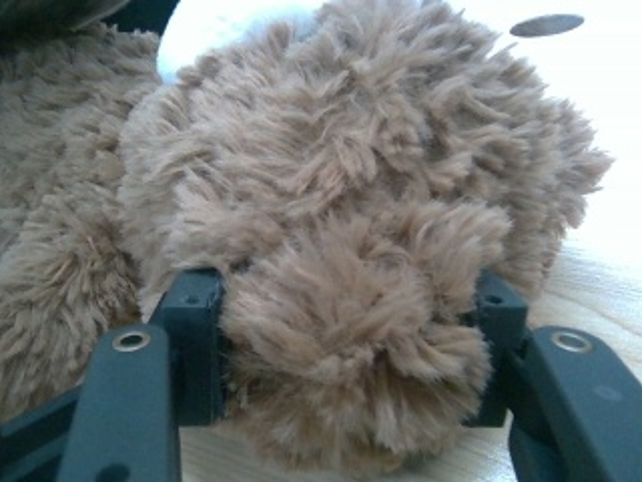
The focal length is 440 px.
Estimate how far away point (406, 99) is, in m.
0.083
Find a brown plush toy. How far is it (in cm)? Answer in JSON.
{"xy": [356, 163], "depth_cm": 8.0}
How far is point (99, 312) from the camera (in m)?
0.111
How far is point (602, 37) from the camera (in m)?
0.296
